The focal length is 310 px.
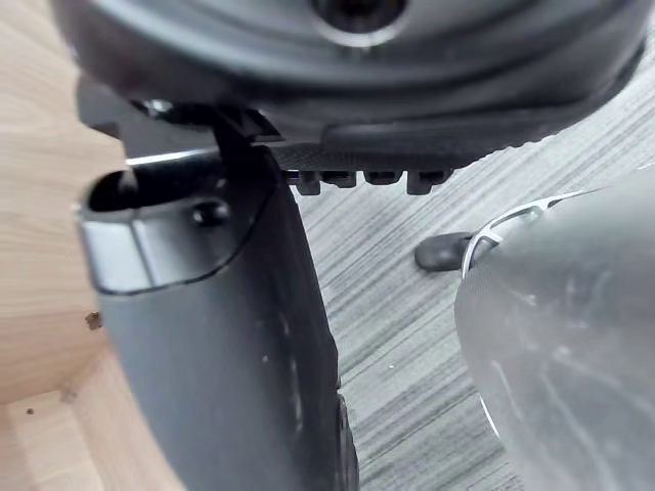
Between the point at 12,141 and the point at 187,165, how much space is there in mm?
415

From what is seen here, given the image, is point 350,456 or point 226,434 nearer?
point 226,434

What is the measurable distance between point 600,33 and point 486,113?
0.66 inches

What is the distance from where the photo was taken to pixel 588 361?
0.11 metres

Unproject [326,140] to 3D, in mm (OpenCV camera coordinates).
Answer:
(-2, -23, 63)

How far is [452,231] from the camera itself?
21.84 inches

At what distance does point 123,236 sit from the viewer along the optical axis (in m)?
0.04

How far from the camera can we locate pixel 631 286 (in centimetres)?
11.6

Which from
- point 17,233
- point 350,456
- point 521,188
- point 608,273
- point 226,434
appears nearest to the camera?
point 226,434

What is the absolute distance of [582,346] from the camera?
116mm

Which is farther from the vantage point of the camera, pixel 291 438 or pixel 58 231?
pixel 58 231

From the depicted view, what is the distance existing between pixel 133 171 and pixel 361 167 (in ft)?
0.17

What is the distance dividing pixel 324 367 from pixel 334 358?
0.56 inches

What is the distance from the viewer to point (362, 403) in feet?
1.94

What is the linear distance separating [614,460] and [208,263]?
0.13m

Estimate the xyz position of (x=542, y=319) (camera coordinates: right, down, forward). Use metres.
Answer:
(0.094, 0.030, 0.140)

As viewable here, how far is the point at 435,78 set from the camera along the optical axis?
0.05 metres

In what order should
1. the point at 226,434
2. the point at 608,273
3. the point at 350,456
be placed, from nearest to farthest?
the point at 226,434 → the point at 350,456 → the point at 608,273

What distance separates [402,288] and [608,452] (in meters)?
0.49

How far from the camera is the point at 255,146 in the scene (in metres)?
0.06

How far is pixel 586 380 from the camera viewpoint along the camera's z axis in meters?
0.11

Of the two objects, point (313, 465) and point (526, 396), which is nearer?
point (313, 465)

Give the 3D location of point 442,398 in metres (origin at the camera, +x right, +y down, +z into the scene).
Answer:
(0.190, 0.258, 0.546)
